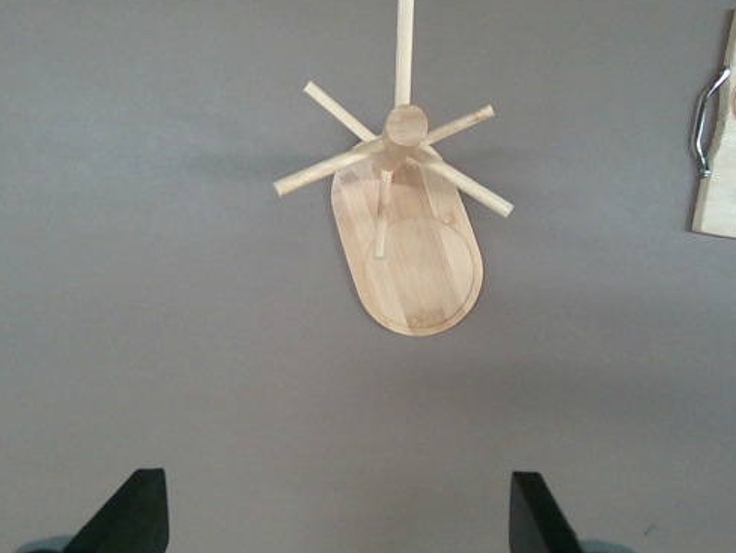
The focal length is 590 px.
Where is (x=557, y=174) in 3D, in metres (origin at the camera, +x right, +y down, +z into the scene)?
(0.206, -0.111, 0.632)

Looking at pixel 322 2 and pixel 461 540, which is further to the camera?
pixel 461 540

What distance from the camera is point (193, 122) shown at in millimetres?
615

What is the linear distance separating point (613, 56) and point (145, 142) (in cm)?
50.6

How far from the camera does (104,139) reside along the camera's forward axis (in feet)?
2.014

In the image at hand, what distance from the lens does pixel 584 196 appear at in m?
0.635

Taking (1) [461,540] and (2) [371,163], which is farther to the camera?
(1) [461,540]

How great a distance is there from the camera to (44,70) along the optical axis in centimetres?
60.5

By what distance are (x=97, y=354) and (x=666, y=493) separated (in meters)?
0.667

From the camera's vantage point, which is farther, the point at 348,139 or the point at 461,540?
the point at 461,540

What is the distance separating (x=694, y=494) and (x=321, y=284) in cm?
50.2

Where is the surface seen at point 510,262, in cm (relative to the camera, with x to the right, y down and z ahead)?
(15.7, -1.5, 63.9)

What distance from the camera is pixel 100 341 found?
2.082 feet

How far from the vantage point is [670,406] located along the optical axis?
0.661 m

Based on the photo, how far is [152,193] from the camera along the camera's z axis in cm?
62.1

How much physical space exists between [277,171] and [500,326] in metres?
0.295

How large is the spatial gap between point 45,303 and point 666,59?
71.8cm

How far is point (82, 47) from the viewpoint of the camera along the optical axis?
604mm

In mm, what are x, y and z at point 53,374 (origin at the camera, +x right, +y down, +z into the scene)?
(-344, 107, 637)

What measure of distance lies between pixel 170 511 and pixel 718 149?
72.3 cm

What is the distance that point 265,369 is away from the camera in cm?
64.3
